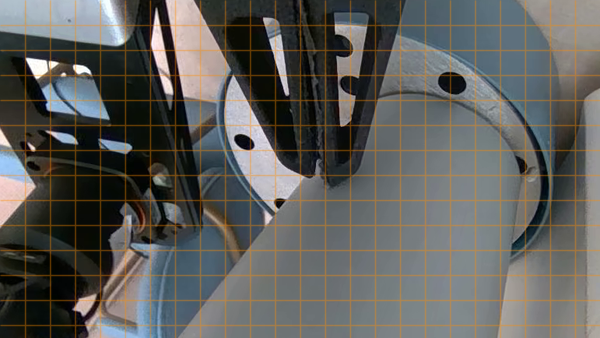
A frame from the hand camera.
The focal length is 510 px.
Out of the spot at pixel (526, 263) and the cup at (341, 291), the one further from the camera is the spot at pixel (526, 263).
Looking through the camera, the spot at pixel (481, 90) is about 0.139 m away.
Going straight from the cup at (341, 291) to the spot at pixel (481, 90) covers 0.073 m.
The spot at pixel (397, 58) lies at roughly 0.142 m from the camera.
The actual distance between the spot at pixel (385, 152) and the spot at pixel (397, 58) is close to 0.031 m.
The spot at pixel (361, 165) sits 0.127 m from the camera.
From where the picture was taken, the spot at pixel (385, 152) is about 0.128 m away.
